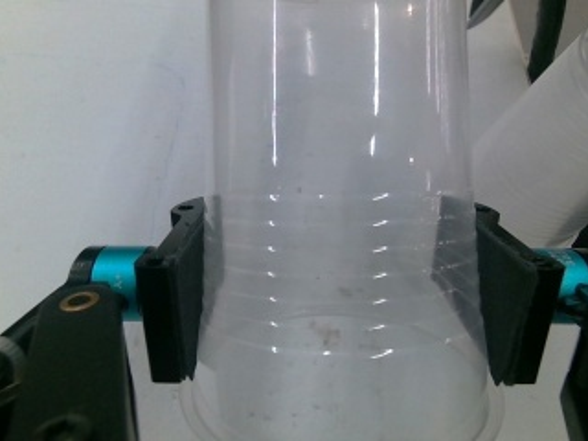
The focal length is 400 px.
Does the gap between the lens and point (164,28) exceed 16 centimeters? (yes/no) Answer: Yes
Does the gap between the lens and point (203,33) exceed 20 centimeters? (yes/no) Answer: Yes
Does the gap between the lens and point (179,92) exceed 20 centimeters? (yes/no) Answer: Yes
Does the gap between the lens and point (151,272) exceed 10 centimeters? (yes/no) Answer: No
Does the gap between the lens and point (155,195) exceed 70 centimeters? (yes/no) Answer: No
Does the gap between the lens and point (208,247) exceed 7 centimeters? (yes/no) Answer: Yes
